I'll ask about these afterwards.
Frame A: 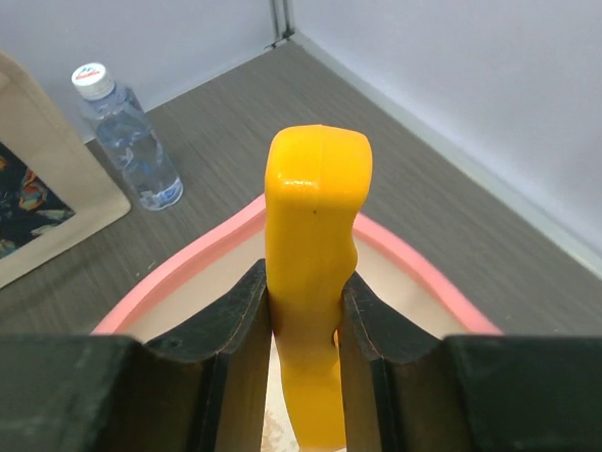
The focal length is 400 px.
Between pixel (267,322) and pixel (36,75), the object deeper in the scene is pixel (36,75).
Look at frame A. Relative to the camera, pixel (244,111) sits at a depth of 58.3 cm.
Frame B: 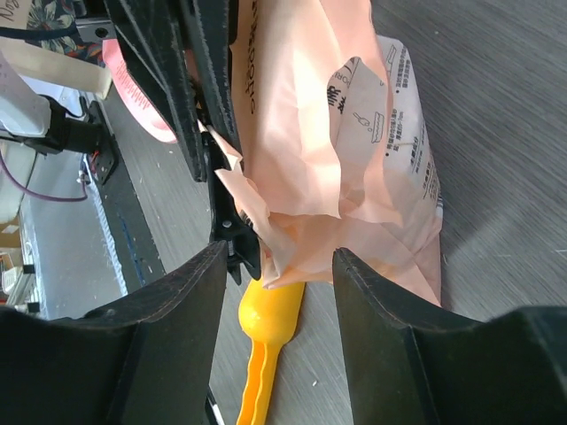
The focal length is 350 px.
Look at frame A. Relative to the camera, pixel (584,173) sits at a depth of 40.2 cm.
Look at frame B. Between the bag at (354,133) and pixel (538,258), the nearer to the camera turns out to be the bag at (354,133).
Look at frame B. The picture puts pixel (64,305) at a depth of 75.6 cm.
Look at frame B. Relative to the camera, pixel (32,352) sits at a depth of 4.0 cm.
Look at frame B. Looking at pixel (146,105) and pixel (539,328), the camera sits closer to pixel (539,328).
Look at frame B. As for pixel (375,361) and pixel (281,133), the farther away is pixel (281,133).
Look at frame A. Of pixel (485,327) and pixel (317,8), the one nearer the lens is pixel (485,327).
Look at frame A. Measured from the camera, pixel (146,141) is 42.5 cm away.
